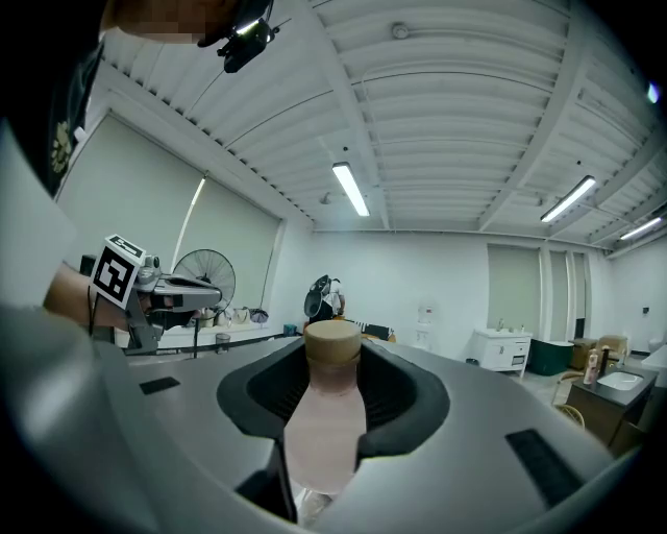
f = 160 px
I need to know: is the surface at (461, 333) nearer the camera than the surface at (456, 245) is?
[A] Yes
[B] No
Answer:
[A]
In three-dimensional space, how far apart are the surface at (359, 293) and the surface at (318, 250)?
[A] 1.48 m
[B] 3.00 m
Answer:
[A]
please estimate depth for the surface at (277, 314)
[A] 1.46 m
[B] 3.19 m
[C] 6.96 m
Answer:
[B]
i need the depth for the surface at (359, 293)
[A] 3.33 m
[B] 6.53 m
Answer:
[A]
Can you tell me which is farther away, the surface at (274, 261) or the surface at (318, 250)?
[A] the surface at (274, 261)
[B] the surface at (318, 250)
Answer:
[B]
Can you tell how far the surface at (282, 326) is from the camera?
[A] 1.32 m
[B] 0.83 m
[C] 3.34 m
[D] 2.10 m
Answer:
[C]
